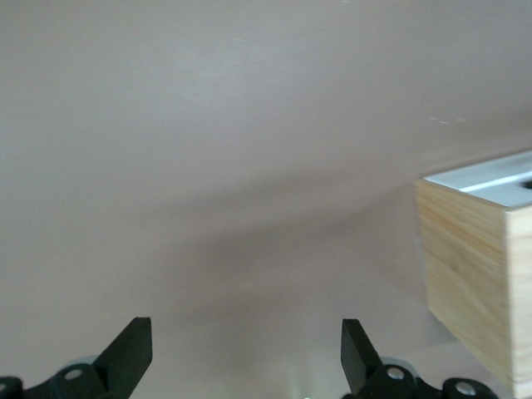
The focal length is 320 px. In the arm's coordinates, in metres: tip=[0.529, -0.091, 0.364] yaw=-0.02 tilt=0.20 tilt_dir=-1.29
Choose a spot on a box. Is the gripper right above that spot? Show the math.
Box: pixel (470, 267)
Where the gripper would land: (248, 179)
Gap right in the picture ~ 0.300 m
Gap up in the picture ~ -0.103 m
Picture right, in the arm's axes = (cos(yaw), sin(yaw)) = (cos(-0.02), sin(-0.02)) = (1.000, -0.020)
Picture up, in the arm's axes = (-sin(yaw), cos(yaw)) = (0.020, 1.000)
Move = gap right * picture right + gap up * picture up = 0.300 * (1.000, -0.020) + (-0.103) * (0.020, 1.000) = (0.298, -0.109) m
Goal = tip + move = (0.529, -0.091) + (0.298, -0.109) = (0.827, -0.200) m
Distance to move = sqrt(0.298**2 + (-0.109)**2) = 0.317 m
Lined up (within 0.02 m)? 0.317 >= 0.02, so no
